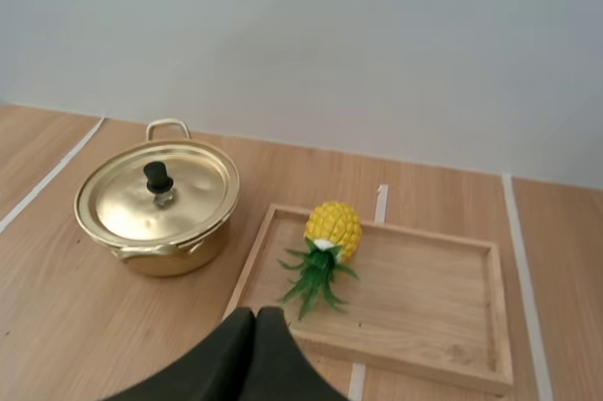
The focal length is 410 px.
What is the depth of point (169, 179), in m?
0.431
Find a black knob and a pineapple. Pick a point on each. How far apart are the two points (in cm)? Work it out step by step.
Black knob: at (156, 177), depth ≈ 41.2 cm
Pineapple: at (331, 230), depth ≈ 40.6 cm
Difference across the image ≈ 18.5 cm
Depth difference = 41.2 - 40.6 = 0.6 cm
Total distance = √(difference across the image² + depth difference²) = √(18.5² + 0.6²) = 18.5 cm
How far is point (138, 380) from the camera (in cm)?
36.5
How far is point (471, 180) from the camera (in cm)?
55.2
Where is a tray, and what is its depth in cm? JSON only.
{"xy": [469, 317], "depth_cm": 40.0}
